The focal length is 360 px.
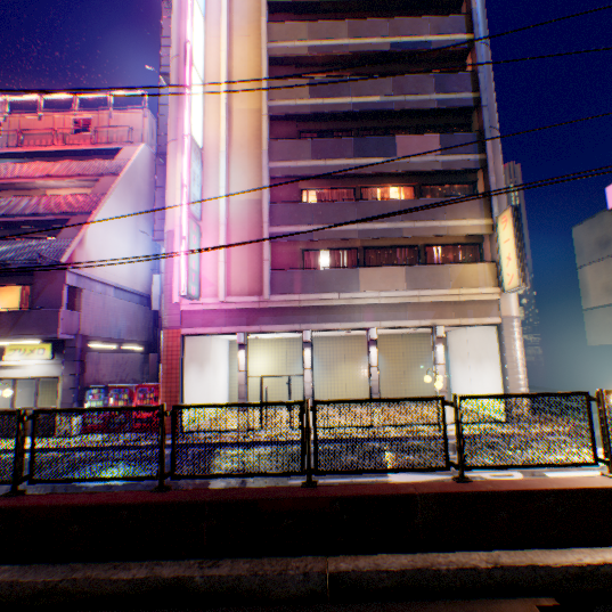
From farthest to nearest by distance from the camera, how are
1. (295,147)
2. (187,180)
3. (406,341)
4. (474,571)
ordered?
(406,341) > (295,147) > (187,180) > (474,571)

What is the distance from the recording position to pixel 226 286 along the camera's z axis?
16.5m

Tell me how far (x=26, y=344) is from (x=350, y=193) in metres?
16.4

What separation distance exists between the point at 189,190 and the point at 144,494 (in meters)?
12.7

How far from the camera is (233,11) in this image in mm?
18633

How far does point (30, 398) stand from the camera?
1935 cm

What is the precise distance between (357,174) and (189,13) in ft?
33.7

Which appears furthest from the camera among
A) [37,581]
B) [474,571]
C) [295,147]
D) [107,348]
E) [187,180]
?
[107,348]

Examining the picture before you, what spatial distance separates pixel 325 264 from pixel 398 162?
7.69m

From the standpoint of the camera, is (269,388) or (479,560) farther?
(269,388)

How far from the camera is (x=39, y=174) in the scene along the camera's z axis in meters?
22.0

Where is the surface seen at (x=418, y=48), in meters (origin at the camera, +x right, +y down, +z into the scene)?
(5.53, -12.55, 17.43)

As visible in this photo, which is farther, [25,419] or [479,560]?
[25,419]

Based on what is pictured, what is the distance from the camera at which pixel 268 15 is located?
18787 mm

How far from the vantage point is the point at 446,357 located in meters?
22.6

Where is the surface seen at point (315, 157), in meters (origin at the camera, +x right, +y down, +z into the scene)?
(0.47, -6.91, 16.99)

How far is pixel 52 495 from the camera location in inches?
230

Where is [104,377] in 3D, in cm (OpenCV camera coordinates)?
(-991, 355, 1872)

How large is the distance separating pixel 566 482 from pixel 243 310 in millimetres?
13289

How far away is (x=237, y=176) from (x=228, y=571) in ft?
52.1

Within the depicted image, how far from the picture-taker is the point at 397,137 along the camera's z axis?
55.2ft

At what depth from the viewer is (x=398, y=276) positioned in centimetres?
1589

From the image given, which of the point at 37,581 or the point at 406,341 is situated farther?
the point at 406,341
